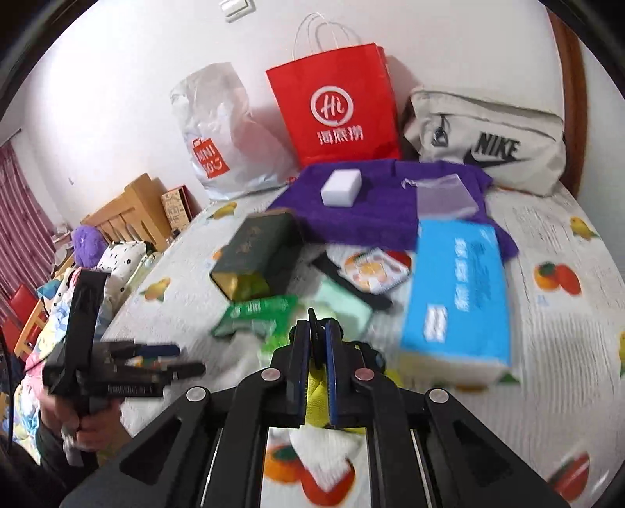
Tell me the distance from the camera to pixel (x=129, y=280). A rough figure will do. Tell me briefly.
Around 0.94 metres.
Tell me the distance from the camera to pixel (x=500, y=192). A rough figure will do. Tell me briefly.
Around 0.33 metres.
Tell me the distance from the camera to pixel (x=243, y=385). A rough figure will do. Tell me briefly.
Around 0.07 metres.
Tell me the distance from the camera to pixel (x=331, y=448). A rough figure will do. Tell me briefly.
Around 0.15 metres.
